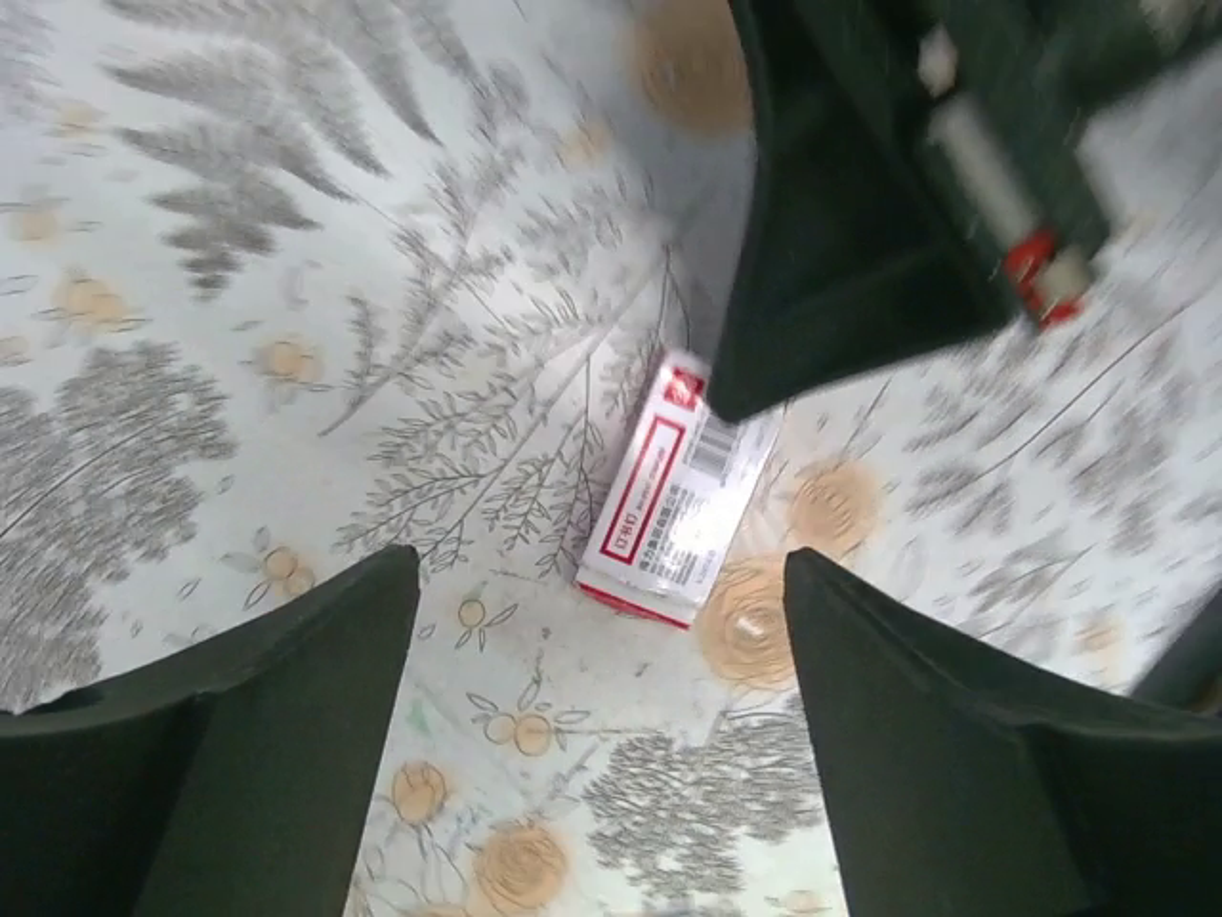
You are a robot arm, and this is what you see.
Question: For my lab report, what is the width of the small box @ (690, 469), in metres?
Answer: Approx. 0.038 m

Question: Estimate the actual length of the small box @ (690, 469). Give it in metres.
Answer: Approx. 0.062 m

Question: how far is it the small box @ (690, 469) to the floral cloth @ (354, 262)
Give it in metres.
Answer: Approx. 0.115 m

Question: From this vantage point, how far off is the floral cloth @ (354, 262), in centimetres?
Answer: Approx. 21.5 cm

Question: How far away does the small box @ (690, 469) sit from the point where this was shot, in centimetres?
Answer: Approx. 21.6 cm

